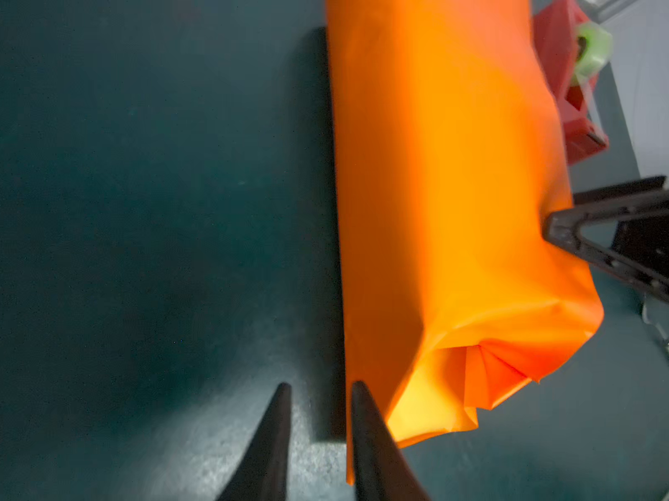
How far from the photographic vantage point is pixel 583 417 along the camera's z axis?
299mm

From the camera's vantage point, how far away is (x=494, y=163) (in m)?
0.14

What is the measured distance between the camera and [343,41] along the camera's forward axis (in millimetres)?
149

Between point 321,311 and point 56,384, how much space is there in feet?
0.40

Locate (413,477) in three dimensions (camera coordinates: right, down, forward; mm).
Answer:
(17, 47, 65)

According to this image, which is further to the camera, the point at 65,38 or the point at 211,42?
the point at 211,42

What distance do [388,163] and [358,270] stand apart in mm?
53

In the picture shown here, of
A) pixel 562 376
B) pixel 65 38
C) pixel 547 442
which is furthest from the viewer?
pixel 562 376

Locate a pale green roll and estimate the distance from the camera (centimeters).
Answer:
(593, 47), 26.3 centimeters

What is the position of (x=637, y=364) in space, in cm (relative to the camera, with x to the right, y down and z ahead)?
(38.5, 13.6, 38.3)

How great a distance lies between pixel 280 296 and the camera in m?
0.16

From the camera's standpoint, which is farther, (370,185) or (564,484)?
(564,484)

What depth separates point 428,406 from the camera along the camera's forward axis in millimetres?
197

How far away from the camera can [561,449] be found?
0.27 meters

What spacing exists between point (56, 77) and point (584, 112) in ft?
1.28

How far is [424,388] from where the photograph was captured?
0.649 feet

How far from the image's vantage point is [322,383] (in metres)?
0.17

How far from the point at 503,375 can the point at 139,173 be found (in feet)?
0.78
